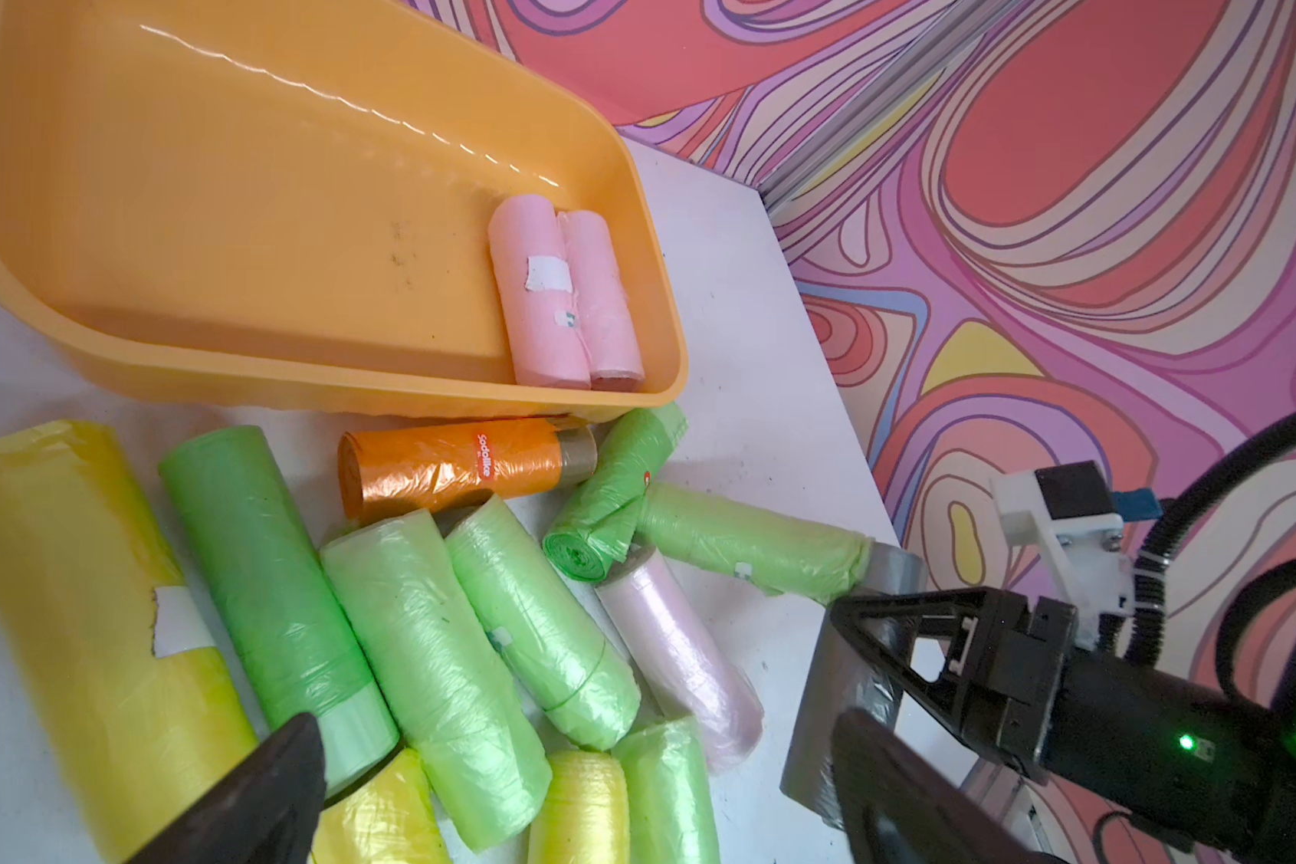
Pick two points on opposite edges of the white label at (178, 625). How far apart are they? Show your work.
True span ≈ 2.3 cm
Endpoints: (170, 587), (184, 651)
Span in pixels = √((184 − 170)² + (651 − 587)²) = 66 px
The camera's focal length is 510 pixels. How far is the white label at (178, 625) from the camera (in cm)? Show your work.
Depth = focal length × true span / span in pixels = 510 × 2.3 / 66 = 17.8 cm
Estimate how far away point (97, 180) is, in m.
0.25
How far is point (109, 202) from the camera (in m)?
0.25
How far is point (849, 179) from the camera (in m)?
0.69
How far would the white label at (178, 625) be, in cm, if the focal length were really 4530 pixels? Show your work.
Depth = focal length × true span / span in pixels = 4530 × 2.3 / 66 = 157.9 cm
